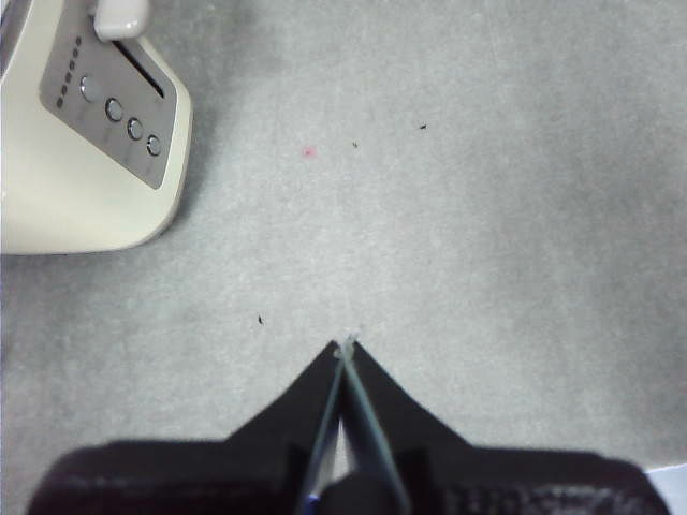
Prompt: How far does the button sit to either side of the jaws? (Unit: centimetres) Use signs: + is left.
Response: 13.9

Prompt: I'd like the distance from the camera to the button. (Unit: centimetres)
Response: 28.5

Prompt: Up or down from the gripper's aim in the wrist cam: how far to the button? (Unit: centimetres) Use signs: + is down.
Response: -4.9

